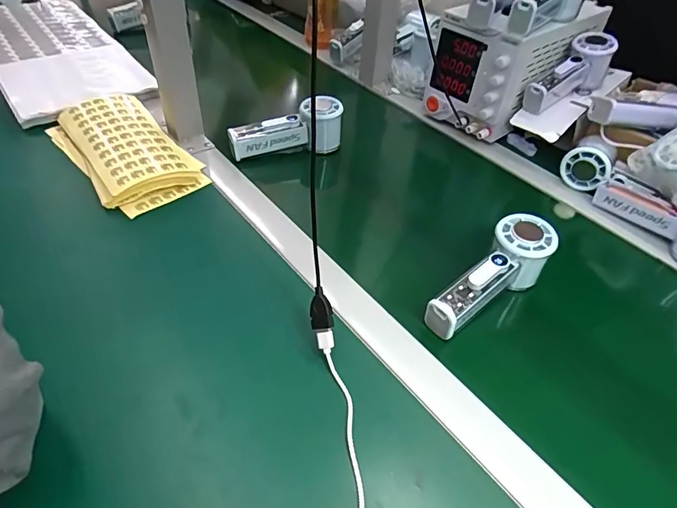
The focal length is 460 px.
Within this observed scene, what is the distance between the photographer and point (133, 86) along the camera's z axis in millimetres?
693

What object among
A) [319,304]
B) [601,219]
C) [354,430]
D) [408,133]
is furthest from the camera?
[408,133]

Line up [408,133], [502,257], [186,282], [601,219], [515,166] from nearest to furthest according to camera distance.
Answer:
[502,257]
[186,282]
[601,219]
[515,166]
[408,133]

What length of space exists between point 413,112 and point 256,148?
0.958ft

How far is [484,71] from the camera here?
1.953ft

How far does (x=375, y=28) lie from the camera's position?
27.86 inches

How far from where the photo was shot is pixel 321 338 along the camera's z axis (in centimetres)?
38.5

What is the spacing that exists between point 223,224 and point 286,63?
678 mm

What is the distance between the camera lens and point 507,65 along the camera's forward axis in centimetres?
56.6

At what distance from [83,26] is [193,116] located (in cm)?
40.3

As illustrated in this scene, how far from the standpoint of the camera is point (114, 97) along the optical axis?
649 millimetres

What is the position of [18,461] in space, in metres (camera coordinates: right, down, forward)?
(-0.197, 0.128, 0.281)

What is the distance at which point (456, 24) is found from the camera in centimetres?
59.0

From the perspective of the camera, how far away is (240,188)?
59.0 cm

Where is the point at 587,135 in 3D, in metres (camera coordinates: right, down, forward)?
(0.328, -0.157, 0.600)

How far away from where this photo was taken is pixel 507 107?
614mm

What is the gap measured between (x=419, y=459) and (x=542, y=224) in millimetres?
256

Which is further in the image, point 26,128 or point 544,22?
point 26,128

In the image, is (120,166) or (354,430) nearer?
(354,430)

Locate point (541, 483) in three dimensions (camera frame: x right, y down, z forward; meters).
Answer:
(0.146, 0.165, 0.329)

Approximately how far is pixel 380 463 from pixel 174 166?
0.398 metres

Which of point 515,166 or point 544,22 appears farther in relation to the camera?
point 515,166

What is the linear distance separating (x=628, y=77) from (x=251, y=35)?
773mm
